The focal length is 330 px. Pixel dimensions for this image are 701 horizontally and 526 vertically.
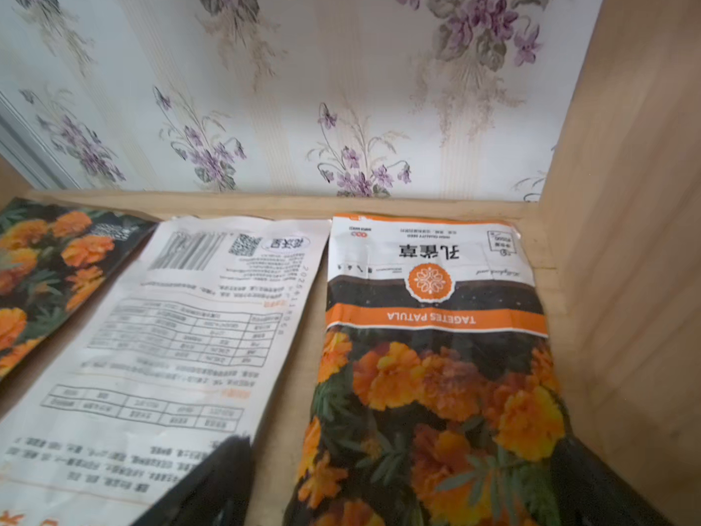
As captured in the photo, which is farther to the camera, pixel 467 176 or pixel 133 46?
pixel 133 46

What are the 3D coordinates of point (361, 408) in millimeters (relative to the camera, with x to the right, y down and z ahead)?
(5, 54, 132)

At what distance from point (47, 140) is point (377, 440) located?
0.67 meters

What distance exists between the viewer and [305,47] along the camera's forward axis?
0.32m

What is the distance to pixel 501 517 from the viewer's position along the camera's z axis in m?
0.10

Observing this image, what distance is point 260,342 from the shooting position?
163 mm

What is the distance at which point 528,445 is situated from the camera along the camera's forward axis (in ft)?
0.38

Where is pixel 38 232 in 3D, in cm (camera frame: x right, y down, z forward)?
(-19.1, -1.8, 23.8)

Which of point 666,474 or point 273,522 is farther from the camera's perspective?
point 273,522

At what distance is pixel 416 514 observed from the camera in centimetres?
10.8

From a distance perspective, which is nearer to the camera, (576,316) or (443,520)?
(443,520)

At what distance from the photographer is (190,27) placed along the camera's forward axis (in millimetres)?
347

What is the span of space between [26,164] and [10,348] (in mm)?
506

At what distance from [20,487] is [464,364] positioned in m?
0.17

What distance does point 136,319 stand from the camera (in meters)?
0.18

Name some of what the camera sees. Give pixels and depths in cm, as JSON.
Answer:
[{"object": "seed bag", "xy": [435, 382], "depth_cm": 13.3}, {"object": "white-backed packet", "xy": [175, 355], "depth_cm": 16.7}]

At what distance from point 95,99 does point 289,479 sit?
522 mm

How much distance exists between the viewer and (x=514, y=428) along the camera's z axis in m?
0.12
